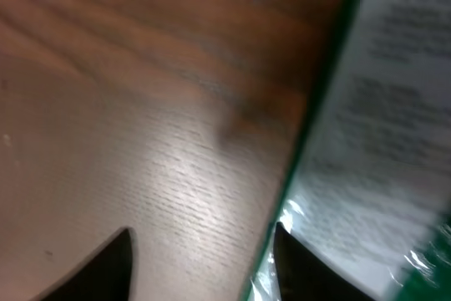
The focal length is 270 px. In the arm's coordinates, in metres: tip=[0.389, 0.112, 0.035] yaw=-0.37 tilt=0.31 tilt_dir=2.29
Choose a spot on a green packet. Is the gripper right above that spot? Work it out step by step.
Green packet: pixel (387, 150)
Going straight down, the gripper lands at: (222, 193)
Offset right in the picture ≈ 0.068 m
Offset up in the picture ≈ 0.029 m
Picture right, in the arm's axes = (cos(yaw), sin(yaw)) = (cos(-0.37), sin(-0.37)) = (0.932, -0.362)
Picture up, in the arm's axes = (-sin(yaw), cos(yaw)) = (0.362, 0.932)
Move = offset right × picture right + offset up × picture up = 0.068 × (0.932, -0.362) + 0.029 × (0.362, 0.932) = (0.074, 0.002) m
Goal = tip + move = (0.389, 0.112) + (0.074, 0.002) = (0.463, 0.114) m
Length of the move = √(0.074² + 0.002²) = 0.074 m
Lined up (within 0.02 m)? 0.074 ≥ 0.02, so no
